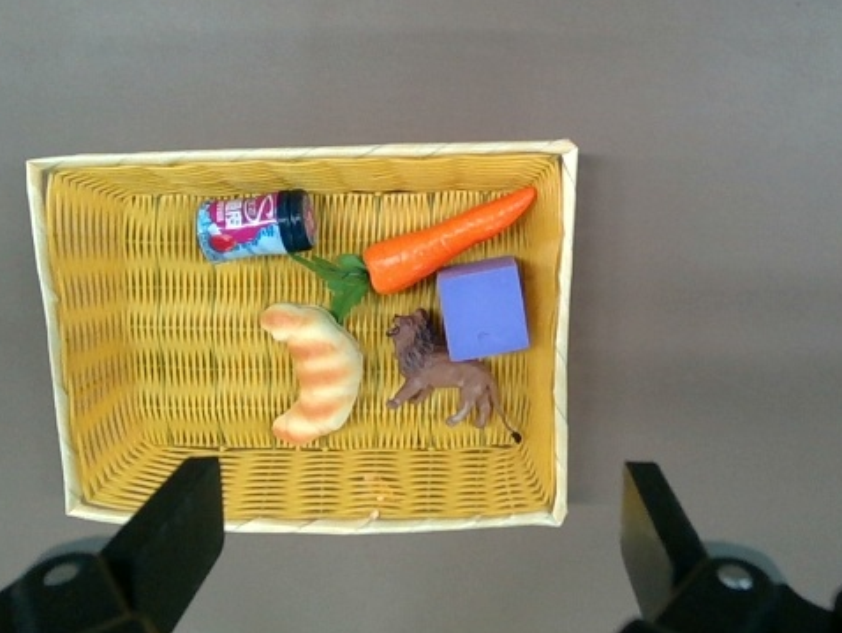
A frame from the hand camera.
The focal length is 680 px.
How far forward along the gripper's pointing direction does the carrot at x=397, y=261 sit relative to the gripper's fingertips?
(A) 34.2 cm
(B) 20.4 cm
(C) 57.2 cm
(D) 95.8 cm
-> (A) 34.2 cm
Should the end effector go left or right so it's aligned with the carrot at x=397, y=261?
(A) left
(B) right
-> (A) left
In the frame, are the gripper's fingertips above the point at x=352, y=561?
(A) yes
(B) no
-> (A) yes
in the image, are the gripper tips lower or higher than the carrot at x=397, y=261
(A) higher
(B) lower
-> (B) lower
